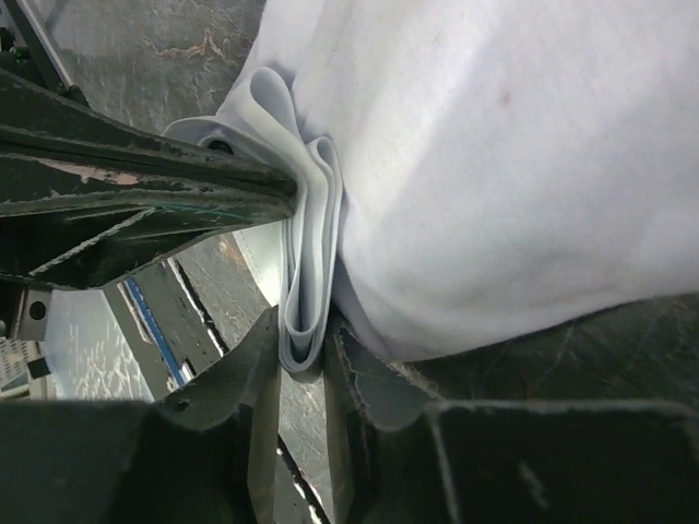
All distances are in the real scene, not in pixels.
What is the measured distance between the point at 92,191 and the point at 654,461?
0.112 meters

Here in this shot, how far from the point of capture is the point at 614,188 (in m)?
0.078

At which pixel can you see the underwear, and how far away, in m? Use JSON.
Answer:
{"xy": [524, 164], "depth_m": 0.083}

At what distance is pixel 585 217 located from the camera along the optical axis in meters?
0.081

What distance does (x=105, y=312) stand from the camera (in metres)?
0.352

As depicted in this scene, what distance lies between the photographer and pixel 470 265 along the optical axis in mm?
96

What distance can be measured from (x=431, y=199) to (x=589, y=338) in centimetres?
4.2

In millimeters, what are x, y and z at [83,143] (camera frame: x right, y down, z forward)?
(-63, -28, 106)

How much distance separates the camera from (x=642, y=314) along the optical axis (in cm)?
9.1

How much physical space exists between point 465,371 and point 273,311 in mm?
55

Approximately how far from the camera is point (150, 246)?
144 mm

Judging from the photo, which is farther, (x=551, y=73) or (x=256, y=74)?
(x=256, y=74)

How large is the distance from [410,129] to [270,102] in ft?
0.156

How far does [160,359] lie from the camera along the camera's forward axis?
0.278 m

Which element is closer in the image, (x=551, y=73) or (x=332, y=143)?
(x=551, y=73)

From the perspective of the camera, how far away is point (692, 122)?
0.232ft

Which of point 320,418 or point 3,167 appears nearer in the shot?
point 3,167

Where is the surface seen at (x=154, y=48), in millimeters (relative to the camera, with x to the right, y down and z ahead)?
(-88, -97, 206)
